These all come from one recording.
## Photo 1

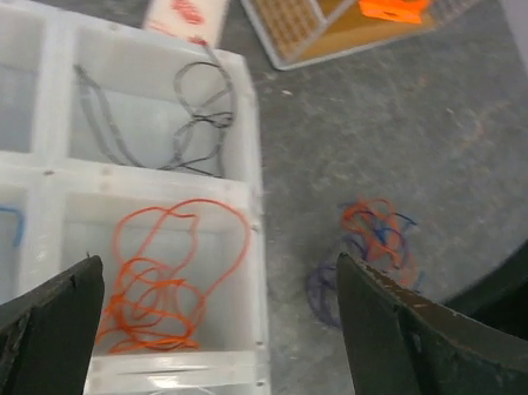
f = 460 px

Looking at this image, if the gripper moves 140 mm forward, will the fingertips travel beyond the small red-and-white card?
No.

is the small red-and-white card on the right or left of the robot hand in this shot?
Left.

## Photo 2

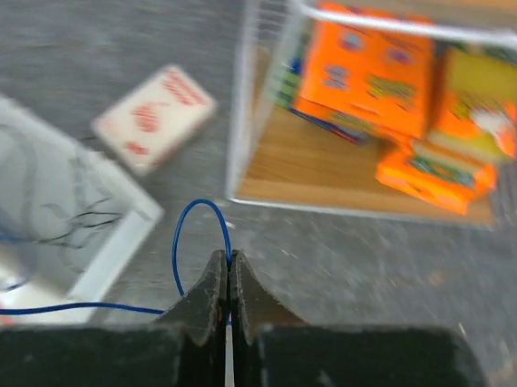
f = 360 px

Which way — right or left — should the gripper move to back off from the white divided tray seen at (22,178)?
Right.

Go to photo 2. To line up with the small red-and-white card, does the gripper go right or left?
Left.

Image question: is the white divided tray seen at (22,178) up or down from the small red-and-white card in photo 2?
Down.

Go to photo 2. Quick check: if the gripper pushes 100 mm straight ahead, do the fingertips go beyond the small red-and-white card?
No.

